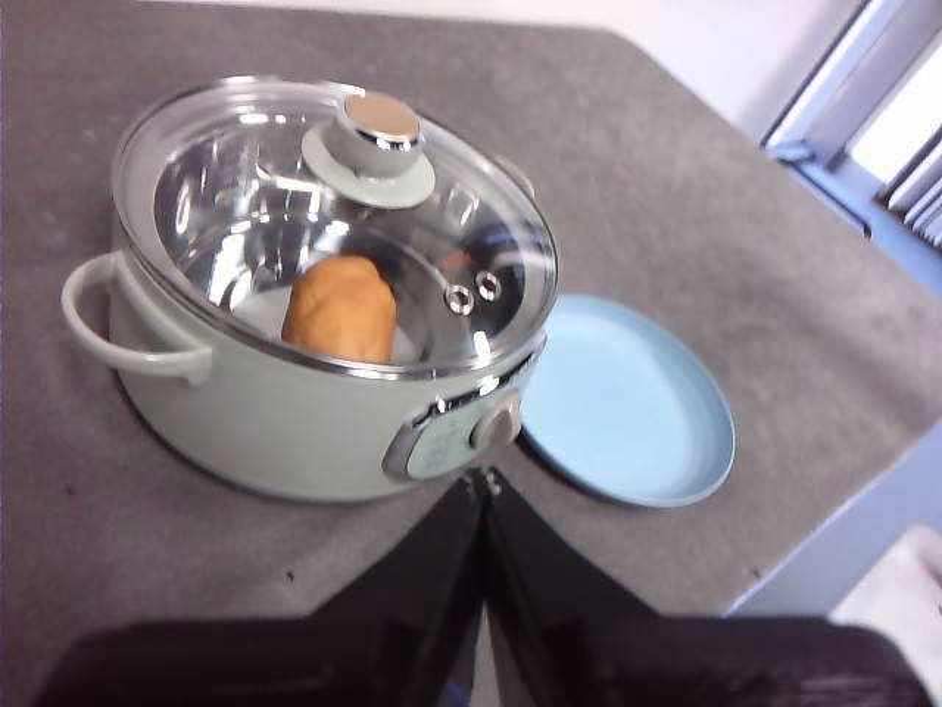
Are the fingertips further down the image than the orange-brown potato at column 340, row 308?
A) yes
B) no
A) yes
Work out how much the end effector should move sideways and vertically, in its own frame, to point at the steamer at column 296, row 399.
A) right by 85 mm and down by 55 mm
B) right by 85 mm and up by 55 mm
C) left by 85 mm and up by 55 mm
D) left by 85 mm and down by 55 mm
D) left by 85 mm and down by 55 mm
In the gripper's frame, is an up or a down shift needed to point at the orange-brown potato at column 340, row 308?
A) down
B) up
A) down
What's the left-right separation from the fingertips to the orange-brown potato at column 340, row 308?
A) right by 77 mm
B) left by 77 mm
B) left by 77 mm
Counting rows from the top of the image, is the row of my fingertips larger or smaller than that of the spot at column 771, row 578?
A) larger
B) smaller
B) smaller
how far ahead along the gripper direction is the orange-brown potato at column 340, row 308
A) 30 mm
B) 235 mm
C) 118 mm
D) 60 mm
B) 235 mm
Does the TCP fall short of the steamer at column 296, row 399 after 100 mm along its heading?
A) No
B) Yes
B) Yes
